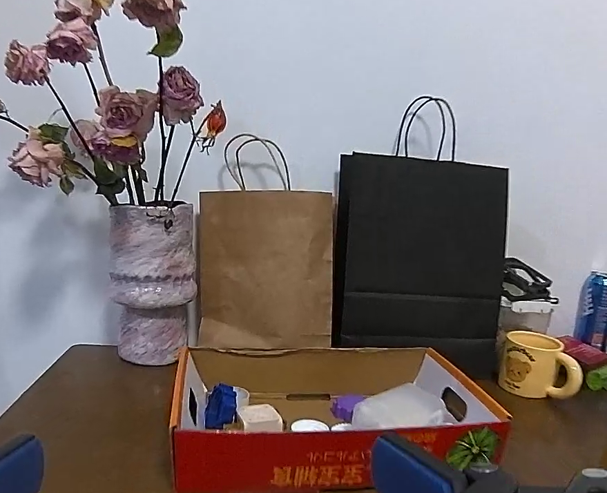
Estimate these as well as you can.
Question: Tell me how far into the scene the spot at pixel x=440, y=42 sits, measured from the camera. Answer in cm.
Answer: Its depth is about 82.6 cm.

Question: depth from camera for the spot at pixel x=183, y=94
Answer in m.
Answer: Somewhere near 0.613 m.

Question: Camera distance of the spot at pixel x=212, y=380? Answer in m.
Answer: That's 0.637 m.

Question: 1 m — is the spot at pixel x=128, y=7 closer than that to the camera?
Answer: yes

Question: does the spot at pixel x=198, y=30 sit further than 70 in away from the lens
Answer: no

